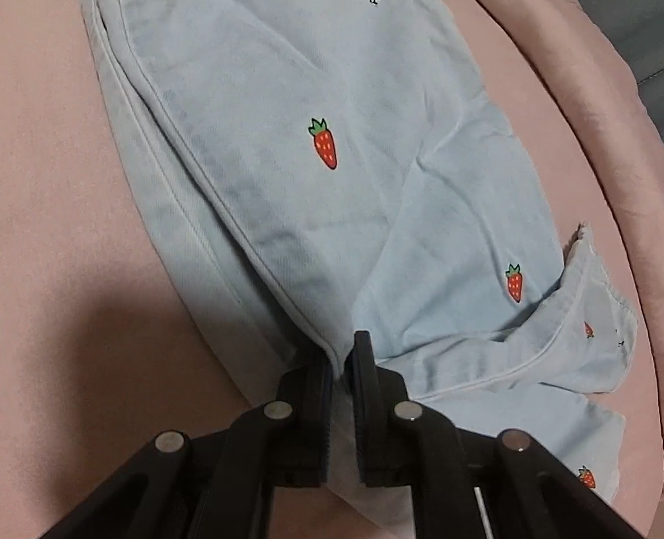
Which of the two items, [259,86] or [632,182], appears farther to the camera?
[632,182]

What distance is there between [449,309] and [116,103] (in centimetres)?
17.5

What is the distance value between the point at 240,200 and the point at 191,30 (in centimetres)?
9.2

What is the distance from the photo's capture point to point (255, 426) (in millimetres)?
72

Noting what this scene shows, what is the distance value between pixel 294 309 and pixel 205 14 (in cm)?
14.6

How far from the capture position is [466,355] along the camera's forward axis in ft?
0.492

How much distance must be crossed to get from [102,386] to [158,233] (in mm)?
59

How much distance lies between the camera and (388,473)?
2.62 inches

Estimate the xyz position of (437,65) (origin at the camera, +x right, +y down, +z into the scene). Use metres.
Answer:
(0.069, -0.134, 0.193)

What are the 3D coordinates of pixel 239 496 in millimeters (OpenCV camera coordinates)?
(-17, 42, 53)

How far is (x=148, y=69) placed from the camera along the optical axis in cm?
11.3

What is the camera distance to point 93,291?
3.89 inches

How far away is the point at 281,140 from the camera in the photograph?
0.130 metres

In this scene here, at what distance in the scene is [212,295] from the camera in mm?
117

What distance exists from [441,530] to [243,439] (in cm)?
4.5

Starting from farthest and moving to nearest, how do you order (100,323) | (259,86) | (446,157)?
(446,157), (259,86), (100,323)

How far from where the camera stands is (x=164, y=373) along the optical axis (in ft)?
0.344

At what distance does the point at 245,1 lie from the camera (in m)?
0.136

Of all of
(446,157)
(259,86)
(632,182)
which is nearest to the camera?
(259,86)

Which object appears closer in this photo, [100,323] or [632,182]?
[100,323]

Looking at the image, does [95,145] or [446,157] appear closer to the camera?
[95,145]

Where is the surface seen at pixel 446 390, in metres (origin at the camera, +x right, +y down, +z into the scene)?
(0.049, 0.053, 0.139)

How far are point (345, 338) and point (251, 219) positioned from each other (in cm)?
5.2
